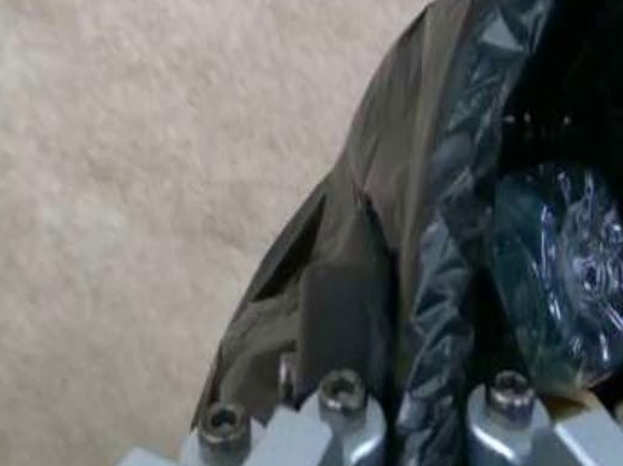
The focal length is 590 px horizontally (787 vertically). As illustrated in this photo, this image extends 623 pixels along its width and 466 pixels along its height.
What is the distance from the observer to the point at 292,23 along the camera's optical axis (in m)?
0.658

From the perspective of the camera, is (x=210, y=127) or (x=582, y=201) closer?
(x=582, y=201)

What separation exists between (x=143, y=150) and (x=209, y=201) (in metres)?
0.066

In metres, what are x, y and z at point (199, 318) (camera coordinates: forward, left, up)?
(0.492, 0.092, -0.053)

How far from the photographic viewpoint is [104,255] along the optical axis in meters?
0.485

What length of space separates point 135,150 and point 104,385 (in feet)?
0.535

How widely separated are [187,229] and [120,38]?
0.163m

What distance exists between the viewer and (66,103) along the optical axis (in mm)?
525

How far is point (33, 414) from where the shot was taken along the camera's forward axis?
42.4 cm

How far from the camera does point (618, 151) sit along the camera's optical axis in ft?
0.626

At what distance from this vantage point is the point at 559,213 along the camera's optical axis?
0.565 feet

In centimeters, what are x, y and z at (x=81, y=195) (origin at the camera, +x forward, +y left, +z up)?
(49.8, 19.0, 2.3)

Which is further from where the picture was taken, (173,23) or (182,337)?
(173,23)

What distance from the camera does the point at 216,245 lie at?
0.523m

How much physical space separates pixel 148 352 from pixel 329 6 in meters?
0.378

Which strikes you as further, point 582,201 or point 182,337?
point 182,337

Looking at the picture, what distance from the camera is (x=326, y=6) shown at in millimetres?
688
